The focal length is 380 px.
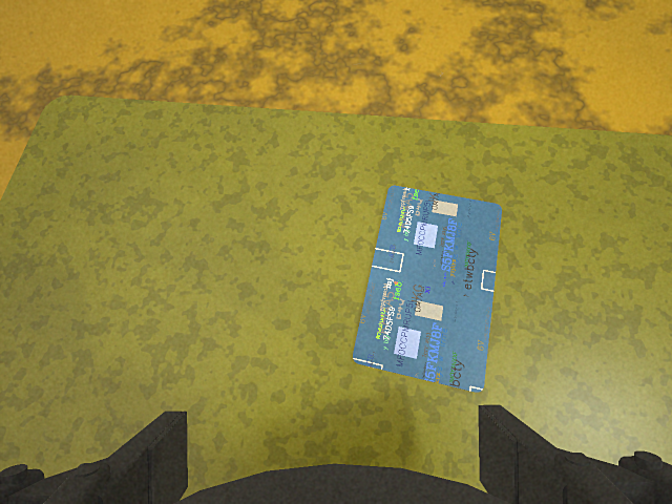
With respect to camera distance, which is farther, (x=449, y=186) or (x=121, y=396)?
(x=449, y=186)

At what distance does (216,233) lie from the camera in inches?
7.16

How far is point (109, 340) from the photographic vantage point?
0.548 feet

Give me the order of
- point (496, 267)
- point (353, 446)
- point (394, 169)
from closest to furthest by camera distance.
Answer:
point (353, 446) → point (496, 267) → point (394, 169)

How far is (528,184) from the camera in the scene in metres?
0.18

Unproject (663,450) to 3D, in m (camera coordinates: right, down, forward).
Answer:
(0.123, 0.075, 0.142)

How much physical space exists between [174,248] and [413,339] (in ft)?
0.39

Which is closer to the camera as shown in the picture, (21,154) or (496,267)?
(496,267)

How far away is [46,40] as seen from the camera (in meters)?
0.23

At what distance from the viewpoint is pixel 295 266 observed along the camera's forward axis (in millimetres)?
174

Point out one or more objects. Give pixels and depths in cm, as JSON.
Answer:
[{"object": "card", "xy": [432, 289], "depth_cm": 16.6}]

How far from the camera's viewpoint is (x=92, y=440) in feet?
0.50

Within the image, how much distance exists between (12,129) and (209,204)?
128 mm

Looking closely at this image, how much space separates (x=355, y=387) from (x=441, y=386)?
3.5cm

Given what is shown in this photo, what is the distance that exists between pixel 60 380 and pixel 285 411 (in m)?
0.10

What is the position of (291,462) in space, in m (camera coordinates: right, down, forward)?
(-0.017, 0.082, 0.147)

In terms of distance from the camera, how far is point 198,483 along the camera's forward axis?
0.479 ft

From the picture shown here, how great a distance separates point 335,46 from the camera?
0.22 meters
